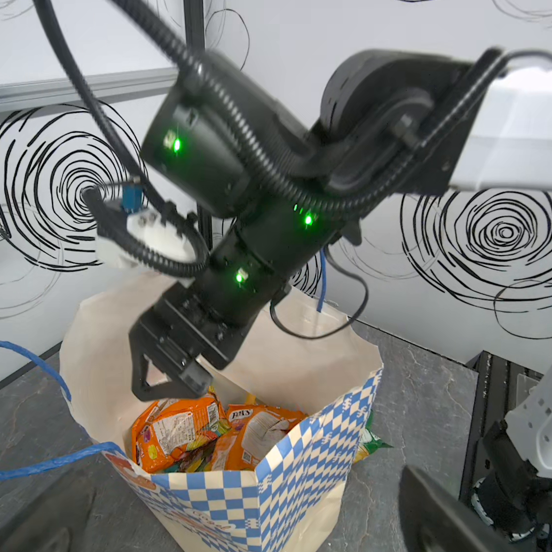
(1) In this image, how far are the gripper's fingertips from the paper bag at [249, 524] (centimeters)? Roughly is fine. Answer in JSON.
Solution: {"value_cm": 18}
